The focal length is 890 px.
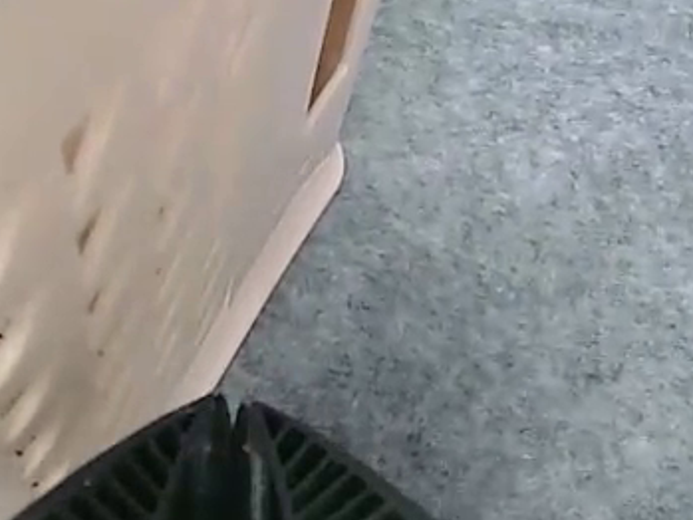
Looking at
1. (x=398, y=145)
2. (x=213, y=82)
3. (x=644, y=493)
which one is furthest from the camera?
(x=398, y=145)

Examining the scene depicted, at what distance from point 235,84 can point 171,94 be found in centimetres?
2.3

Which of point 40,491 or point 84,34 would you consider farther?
point 40,491

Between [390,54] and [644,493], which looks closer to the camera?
[644,493]

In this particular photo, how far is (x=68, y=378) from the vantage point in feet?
0.385

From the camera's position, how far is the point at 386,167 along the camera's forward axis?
0.819 feet

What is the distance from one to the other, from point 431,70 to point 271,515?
18.7 cm

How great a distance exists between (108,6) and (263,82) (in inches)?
2.36

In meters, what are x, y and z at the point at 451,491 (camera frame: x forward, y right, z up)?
(0.206, 0.024, -0.053)

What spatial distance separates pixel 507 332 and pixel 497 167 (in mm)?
51

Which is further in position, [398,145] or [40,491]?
[398,145]

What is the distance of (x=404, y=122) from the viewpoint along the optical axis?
25.9cm

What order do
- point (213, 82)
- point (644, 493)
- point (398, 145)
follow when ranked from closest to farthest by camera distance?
point (213, 82), point (644, 493), point (398, 145)

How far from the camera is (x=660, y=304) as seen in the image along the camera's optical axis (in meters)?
0.242

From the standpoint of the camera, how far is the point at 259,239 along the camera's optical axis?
0.207m

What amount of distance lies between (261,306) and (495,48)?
0.118 meters

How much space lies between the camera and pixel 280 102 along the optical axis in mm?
152

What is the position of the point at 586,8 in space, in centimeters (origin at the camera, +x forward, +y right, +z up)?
(29.6, 7.7, 8.1)

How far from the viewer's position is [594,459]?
0.216 meters

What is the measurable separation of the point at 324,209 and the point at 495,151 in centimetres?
5.5

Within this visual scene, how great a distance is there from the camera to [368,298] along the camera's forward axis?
0.228m

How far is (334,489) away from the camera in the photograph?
109mm

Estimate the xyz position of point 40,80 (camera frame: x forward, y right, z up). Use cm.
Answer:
(7.2, -2.5, 1.5)
